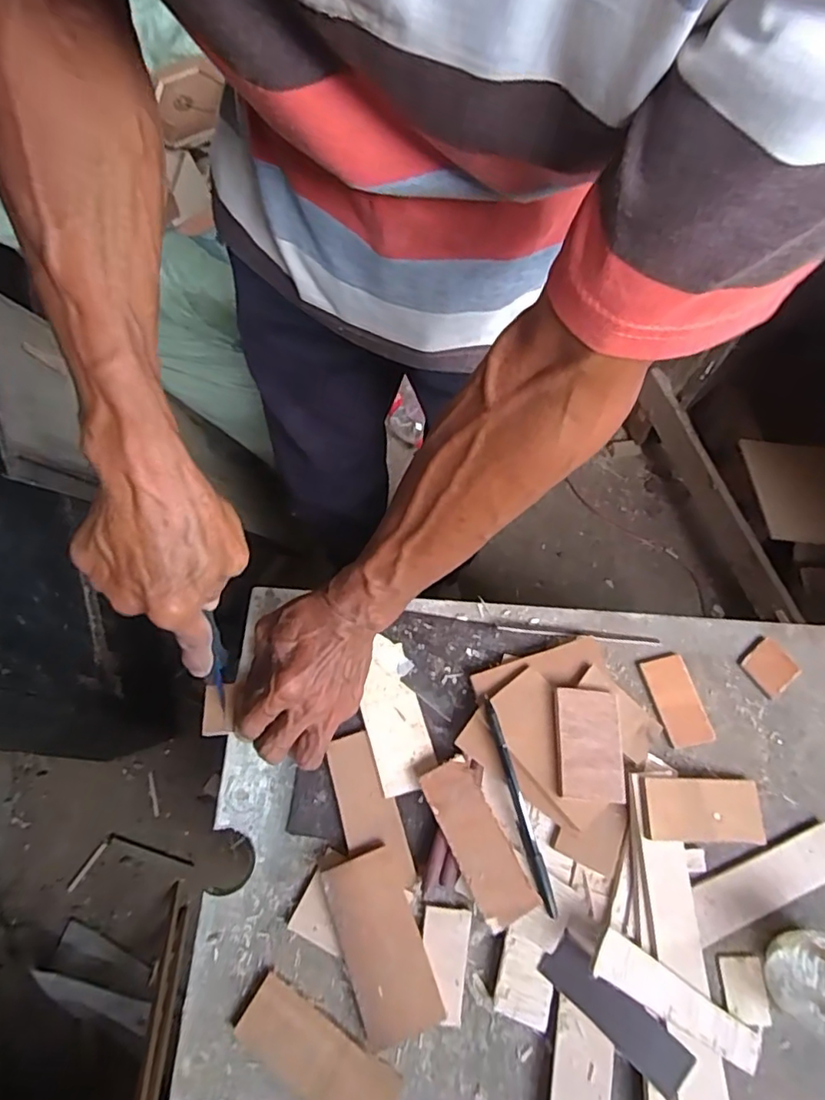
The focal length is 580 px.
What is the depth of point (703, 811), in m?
0.439
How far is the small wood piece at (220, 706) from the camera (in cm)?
45.1
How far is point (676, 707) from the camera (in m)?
0.485
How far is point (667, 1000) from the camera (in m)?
0.384
